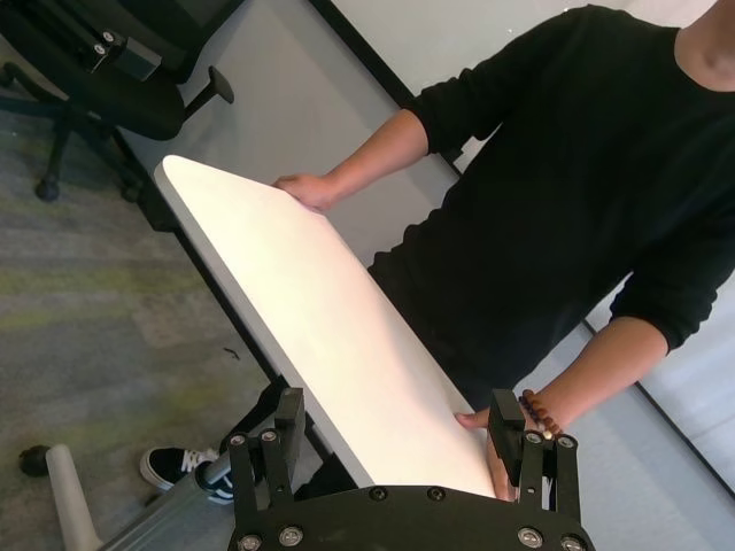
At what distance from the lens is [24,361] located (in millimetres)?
1061

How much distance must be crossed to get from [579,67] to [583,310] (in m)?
0.406

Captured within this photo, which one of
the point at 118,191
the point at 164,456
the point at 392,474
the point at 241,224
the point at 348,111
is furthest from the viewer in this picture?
the point at 118,191

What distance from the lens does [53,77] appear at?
4.045 feet

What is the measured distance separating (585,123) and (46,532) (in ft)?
4.026

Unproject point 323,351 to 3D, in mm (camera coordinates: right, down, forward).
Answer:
(-48, 81, 498)

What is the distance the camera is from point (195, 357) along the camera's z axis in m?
1.495

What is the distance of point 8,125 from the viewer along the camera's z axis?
1550 millimetres

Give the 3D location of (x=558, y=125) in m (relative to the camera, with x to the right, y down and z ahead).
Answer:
(0.301, -0.240, 0.708)

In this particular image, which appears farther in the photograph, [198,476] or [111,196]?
[111,196]

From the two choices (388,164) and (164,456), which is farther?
(164,456)

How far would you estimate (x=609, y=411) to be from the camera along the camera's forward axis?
127.6 centimetres

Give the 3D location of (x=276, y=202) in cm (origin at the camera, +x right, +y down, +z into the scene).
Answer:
(-14.1, -11.6, 69.9)

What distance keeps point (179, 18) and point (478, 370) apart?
1536 millimetres

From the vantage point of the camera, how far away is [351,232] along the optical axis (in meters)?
1.576

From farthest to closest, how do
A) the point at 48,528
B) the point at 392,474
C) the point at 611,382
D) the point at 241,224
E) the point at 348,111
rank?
1. the point at 348,111
2. the point at 48,528
3. the point at 611,382
4. the point at 241,224
5. the point at 392,474

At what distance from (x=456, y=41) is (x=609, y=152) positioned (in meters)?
0.904

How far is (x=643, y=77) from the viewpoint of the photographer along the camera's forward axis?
0.654m

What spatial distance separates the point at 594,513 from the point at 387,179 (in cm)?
118.8

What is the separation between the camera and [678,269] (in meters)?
0.674

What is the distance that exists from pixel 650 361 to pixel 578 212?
247mm

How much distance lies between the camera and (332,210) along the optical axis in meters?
1.601

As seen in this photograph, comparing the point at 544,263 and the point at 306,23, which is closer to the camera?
the point at 544,263
